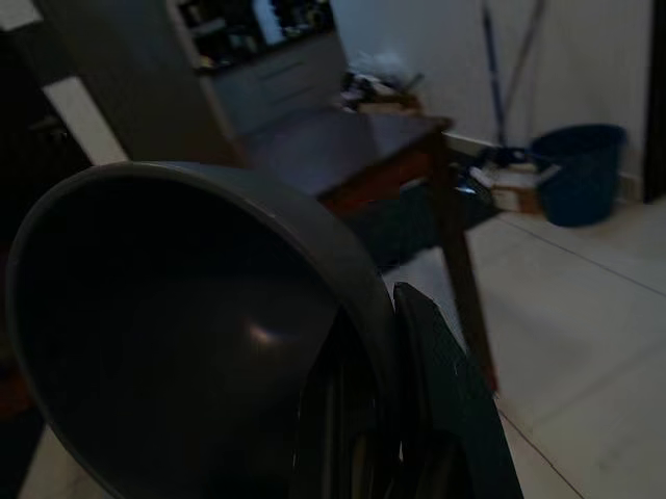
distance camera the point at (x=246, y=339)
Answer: 142 millimeters
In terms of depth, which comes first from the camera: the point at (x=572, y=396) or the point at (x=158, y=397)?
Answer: the point at (x=158, y=397)
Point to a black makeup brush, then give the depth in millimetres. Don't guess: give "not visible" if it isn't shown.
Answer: not visible
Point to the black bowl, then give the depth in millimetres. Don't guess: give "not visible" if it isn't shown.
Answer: (x=178, y=322), 135 millimeters
